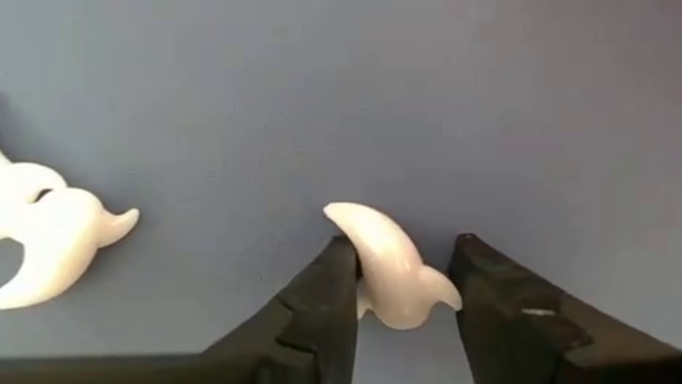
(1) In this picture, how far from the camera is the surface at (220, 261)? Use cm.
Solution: ~10.8 centimeters
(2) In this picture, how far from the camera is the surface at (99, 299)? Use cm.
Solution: ~11.0 centimeters
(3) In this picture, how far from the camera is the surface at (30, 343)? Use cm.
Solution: ~11.2 centimeters
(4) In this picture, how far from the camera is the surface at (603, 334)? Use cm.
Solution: ~6.2 centimeters
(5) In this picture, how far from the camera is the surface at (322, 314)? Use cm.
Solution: ~7.0 centimeters
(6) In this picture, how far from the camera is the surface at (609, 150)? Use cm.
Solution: ~10.2 centimeters
